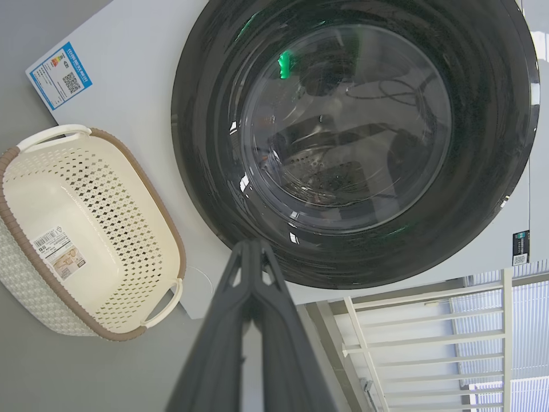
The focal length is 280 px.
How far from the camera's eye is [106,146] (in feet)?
1.38

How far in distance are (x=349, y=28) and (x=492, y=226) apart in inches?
13.33

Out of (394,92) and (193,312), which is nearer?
(394,92)

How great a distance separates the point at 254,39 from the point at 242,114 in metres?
0.10

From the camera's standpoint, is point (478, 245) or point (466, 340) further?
point (466, 340)

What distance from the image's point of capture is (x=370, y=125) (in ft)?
1.27

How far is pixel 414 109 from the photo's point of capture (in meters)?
0.36

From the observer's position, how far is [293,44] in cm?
35.2

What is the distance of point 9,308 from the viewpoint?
34.0cm

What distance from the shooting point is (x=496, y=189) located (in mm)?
349

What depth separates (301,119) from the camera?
1.318ft

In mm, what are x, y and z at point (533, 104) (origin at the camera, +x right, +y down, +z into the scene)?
(282, -111, 300)

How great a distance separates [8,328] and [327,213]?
1.566 ft

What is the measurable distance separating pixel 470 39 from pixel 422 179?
175mm

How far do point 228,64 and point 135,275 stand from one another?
401 mm

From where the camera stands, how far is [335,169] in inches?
16.78

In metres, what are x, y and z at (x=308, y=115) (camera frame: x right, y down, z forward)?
(0.049, -0.130, 0.398)

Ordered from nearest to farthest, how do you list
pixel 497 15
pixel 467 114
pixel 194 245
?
pixel 497 15, pixel 467 114, pixel 194 245

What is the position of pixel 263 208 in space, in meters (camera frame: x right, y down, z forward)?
(-0.018, 0.005, 0.443)

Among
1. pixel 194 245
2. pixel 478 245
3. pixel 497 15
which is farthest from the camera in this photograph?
pixel 194 245

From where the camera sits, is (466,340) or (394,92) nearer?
(394,92)

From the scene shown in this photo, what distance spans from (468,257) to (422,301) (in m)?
1.10

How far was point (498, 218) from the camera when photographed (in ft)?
1.30
